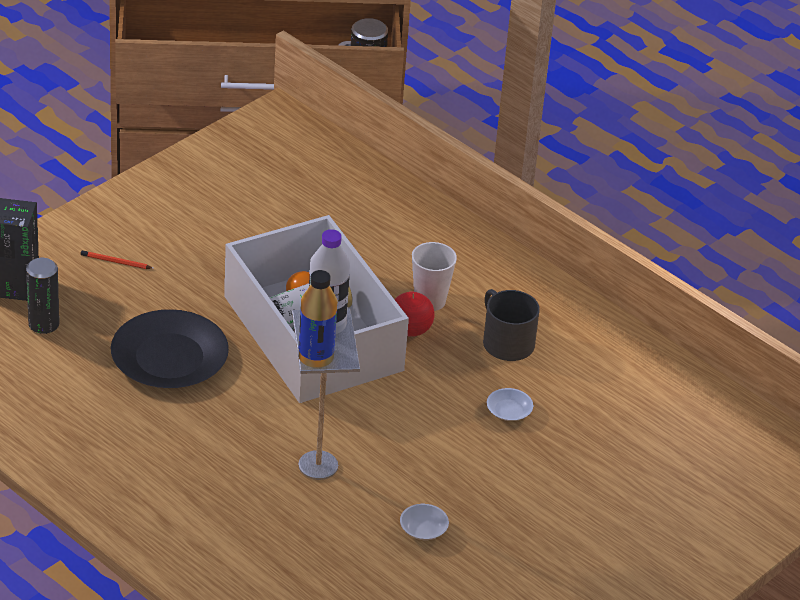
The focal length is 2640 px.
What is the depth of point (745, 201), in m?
6.27
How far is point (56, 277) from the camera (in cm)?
447.7
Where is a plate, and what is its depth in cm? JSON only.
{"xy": [169, 348], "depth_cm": 452.9}
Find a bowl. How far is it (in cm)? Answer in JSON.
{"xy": [509, 404], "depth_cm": 447.6}
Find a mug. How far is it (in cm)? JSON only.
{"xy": [510, 324], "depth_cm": 451.1}
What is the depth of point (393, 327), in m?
4.45
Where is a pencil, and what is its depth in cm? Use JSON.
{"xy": [115, 260], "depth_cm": 469.2}
